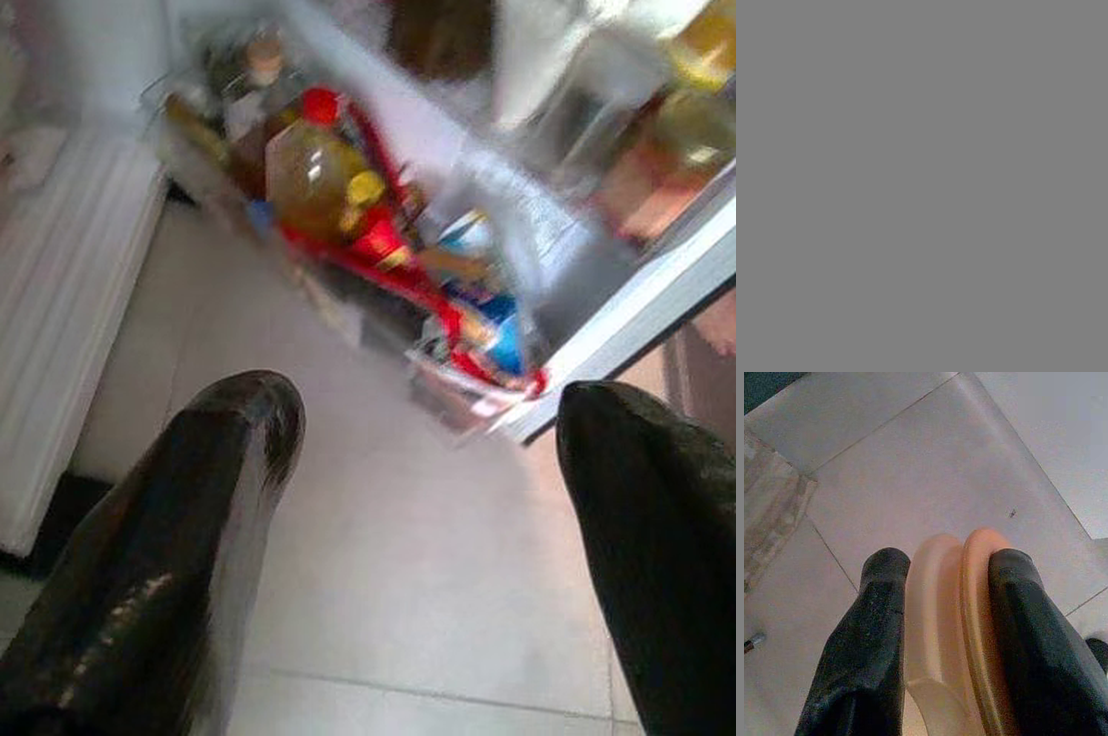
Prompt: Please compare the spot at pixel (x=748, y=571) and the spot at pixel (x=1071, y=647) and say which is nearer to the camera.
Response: spot at pixel (x=1071, y=647)

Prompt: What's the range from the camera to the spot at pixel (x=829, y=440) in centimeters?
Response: 68.8

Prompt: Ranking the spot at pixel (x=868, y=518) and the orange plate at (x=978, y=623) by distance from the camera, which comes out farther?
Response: spot at pixel (x=868, y=518)

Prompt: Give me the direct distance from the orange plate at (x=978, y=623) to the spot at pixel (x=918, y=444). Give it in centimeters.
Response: 66.5

